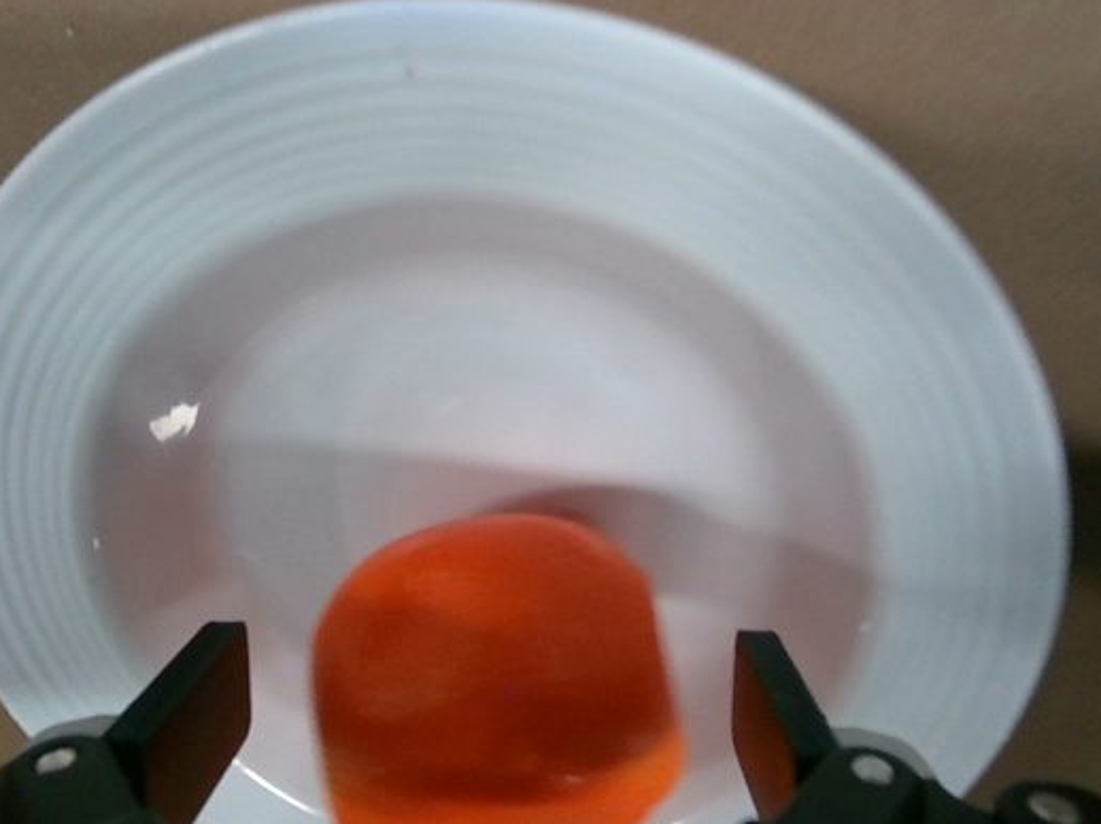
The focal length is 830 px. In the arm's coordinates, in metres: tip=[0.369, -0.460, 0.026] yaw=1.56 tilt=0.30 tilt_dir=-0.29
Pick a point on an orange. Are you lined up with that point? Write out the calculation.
Orange: pixel (496, 684)
Where the gripper would land: (492, 674)
Offset right in the image ~ 0.005 m
Offset up in the image ~ 0.019 m
Image right, in the arm's axes = (cos(yaw), sin(yaw)) = (cos(1.56), sin(1.56)) = (0.011, 1.000)
Image up, in the arm's axes = (-sin(yaw), cos(yaw)) = (-1.000, 0.011)
Move = offset right * image right + offset up * image up = 0.005 * (0.011, 1.000) + 0.019 * (-1.000, 0.011) = (-0.019, 0.005) m
Target = tip + move = (0.369, -0.460) + (-0.019, 0.005) = (0.350, -0.455) m
Length of the move = sqrt((-0.019)**2 + 0.005**2) = 0.01965 m
Lined up (within 0.02 m)? 0.01965 < 0.02, so yes
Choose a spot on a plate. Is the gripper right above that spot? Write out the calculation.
Plate: pixel (496, 81)
Where the gripper would land: (492, 674)
Offset right in the image ~ 0.006 m
Offset up in the image ~ 0.112 m
Image right, in the arm's axes = (cos(yaw), sin(yaw)) = (cos(1.56), sin(1.56)) = (0.011, 1.000)
Image up, in the arm's axes = (-sin(yaw), cos(yaw)) = (-1.000, 0.011)
Move = offset right * image right + offset up * image up = 0.006 * (0.011, 1.000) + 0.112 * (-1.000, 0.011) = (-0.112, 0.007) m
Target = tip + move = (0.369, -0.460) + (-0.112, 0.007) = (0.257, -0.453) m
Length of the move = sqrt((-0.112)**2 + 0.007**2) = 0.112 m
Lined up (within 0.02 m)? 0.112 >= 0.02, so no
